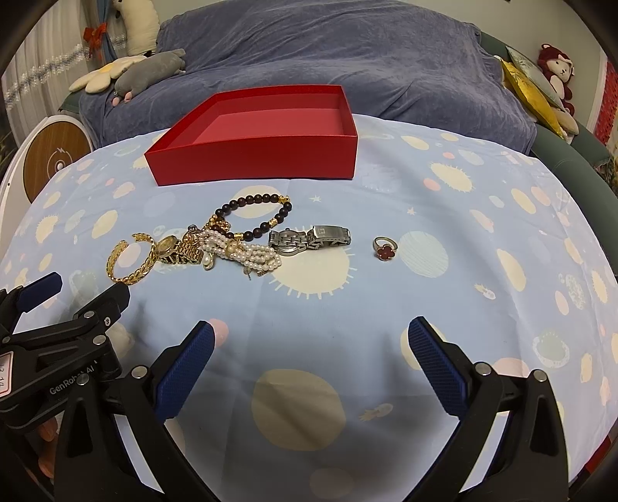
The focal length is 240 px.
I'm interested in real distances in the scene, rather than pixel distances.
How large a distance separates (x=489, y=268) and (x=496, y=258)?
0.063ft

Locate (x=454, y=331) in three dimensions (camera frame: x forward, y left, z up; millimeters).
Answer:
(138, -102, -57)

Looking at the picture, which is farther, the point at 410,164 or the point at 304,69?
the point at 304,69

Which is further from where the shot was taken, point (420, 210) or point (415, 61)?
point (415, 61)

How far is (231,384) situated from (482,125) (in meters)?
1.089

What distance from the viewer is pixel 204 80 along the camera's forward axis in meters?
0.709

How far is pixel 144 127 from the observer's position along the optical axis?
74.9 cm

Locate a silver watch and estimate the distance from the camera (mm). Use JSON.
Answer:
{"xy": [309, 238], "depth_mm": 178}

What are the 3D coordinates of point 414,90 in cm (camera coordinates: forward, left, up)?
(65.8, -38.3, 58.0)

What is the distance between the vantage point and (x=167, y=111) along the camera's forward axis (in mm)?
722

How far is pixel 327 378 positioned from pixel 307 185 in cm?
18.0

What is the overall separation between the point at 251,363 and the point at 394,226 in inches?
6.27

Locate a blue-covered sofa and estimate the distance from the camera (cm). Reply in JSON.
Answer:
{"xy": [347, 49], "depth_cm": 81.8}

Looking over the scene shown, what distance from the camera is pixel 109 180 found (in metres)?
0.272

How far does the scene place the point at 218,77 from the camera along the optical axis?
0.736 metres

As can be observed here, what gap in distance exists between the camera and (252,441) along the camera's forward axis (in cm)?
9.8

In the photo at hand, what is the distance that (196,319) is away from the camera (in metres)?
0.147

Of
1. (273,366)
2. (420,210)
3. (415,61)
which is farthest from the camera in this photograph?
(415,61)

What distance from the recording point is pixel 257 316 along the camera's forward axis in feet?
0.492
